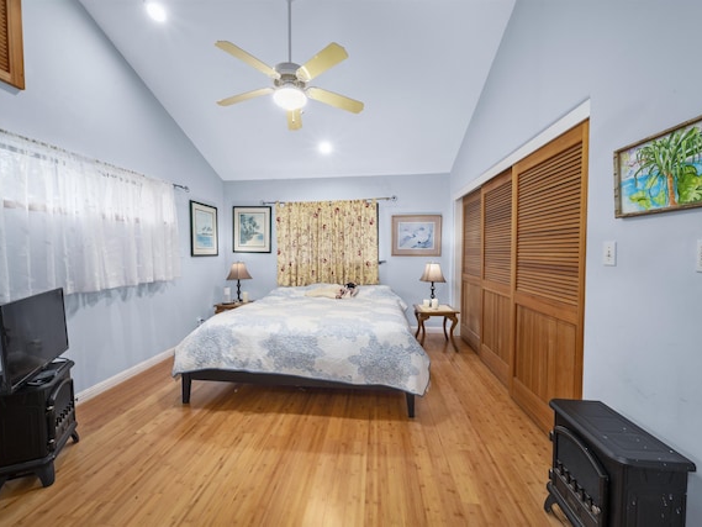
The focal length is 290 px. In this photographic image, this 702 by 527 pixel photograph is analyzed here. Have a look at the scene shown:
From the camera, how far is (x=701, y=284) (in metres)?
1.05

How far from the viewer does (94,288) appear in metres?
2.38

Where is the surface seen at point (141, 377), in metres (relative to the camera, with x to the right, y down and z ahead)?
(-2.08, 1.12, 2.82)

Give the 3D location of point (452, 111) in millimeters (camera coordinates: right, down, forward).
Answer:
(1144, -1732, 3370)

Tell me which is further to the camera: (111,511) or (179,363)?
(179,363)

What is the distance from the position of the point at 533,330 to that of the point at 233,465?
7.32 ft

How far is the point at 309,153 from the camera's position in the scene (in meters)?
4.02

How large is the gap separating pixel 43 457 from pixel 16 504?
0.66 feet

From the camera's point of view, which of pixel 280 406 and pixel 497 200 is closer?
pixel 280 406

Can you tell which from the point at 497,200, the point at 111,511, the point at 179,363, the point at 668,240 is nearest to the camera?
the point at 668,240

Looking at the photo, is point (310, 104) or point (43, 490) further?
point (310, 104)

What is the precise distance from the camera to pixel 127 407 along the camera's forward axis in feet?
7.50

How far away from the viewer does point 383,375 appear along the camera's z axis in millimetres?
2211

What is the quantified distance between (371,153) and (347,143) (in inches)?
15.2

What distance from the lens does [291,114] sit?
2318mm

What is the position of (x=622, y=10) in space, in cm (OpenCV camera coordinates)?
(123, -115, 137)

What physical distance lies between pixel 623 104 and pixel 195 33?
3227 mm

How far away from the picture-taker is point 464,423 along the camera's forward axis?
2.15m

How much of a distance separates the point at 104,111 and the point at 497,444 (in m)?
4.13

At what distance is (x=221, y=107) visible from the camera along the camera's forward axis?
3289 mm

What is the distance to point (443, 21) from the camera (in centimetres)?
252

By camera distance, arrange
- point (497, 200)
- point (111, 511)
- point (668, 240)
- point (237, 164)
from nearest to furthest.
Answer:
1. point (668, 240)
2. point (111, 511)
3. point (497, 200)
4. point (237, 164)

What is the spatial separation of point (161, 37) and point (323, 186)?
2.46m
